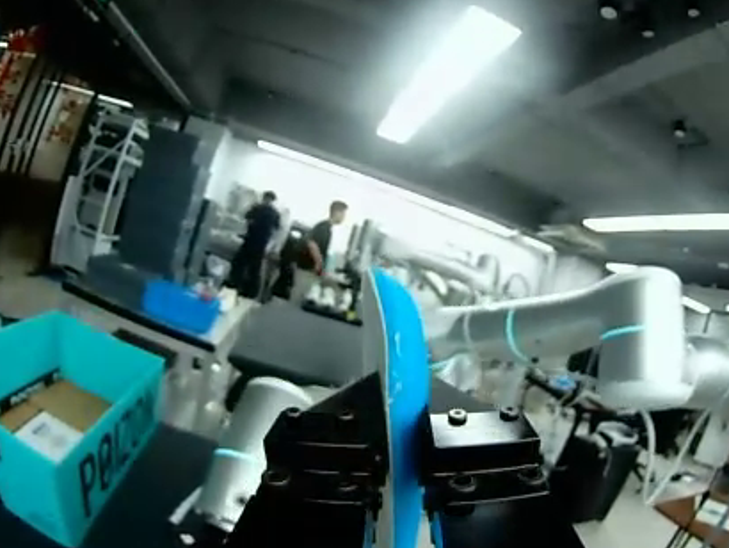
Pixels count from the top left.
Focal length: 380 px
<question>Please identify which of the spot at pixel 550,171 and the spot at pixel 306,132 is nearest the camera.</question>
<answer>the spot at pixel 550,171</answer>
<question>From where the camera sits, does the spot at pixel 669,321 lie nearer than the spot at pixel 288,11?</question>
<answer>yes</answer>
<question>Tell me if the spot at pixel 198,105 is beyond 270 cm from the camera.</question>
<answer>yes</answer>
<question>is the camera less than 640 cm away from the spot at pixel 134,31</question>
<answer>yes</answer>
